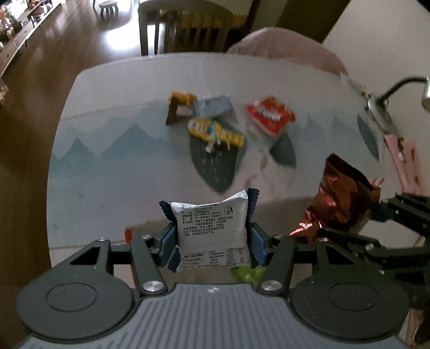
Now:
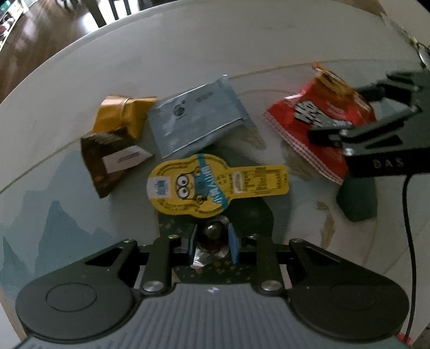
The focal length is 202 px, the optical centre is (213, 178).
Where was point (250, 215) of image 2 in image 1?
[228, 145]
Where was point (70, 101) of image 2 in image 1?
[151, 86]
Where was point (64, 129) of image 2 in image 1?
[148, 97]
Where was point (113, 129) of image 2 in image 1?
[180, 101]
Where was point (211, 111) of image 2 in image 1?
[219, 104]
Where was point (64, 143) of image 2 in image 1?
[148, 102]
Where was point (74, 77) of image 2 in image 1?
[154, 76]
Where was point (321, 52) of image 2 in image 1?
[276, 92]
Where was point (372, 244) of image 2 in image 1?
[292, 179]
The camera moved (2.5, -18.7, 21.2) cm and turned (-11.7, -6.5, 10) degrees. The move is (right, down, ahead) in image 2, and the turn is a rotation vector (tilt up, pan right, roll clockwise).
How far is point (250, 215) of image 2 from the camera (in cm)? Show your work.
Same point in image 1: (228, 145)
Lens distortion: small
With the camera's turn undone = (228, 145) rotated by (11.7, 6.5, -10) degrees = (243, 96)
Shift in y = 96 - 215 = -119 px
Pixels from centre = 96 - 178 = -82 px
Depth = (focal length × move down - pixels from centre × move ahead) / shift = (202 × (-18.7) - (-82) × 21.2) / (-119) = (-3777.4 - (-1738.4)) / (-119) = -2039 / (-119) = 17.1 cm
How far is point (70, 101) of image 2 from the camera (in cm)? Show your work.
Same point in image 1: (151, 86)
Lens distortion: too large to triangulate
Depth ≈ 17.8 cm
